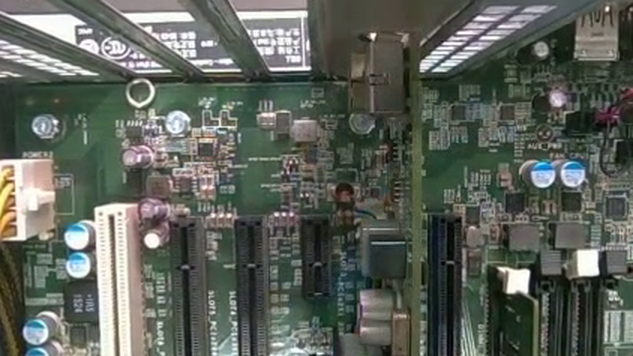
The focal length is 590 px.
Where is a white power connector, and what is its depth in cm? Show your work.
Pixel: (35, 193)
Endpoints: (15, 160), (20, 241)
Apparent size = √((20 − 15)² + (241 − 160)²) = 81 px
Actual size ≈ 2.3 cm
Distance = focal length × actual size ÷ apparent size = 590 × 2.3 ÷ 81 = 16.8 cm
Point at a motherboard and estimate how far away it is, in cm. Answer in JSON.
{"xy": [614, 271], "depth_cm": 17.4}
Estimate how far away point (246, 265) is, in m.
0.183
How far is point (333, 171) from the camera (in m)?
0.190
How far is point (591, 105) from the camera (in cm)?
19.0
